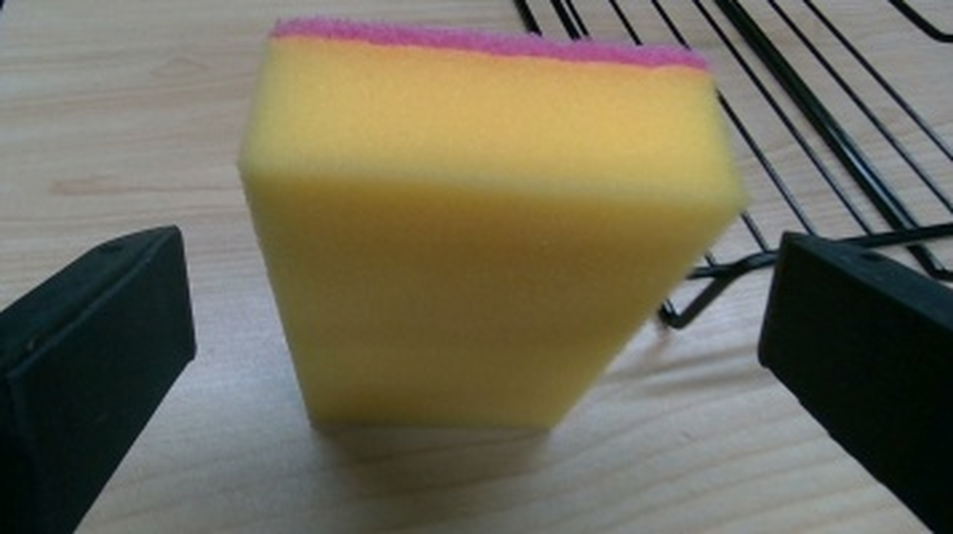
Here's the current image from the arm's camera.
Input: Not the length, the width: how wide is the thick yellow sponge in cm? Number only.
Output: 6.6
Input: How far into the scene is the thick yellow sponge, counting from the camera in cm? Number only.
Output: 7.7
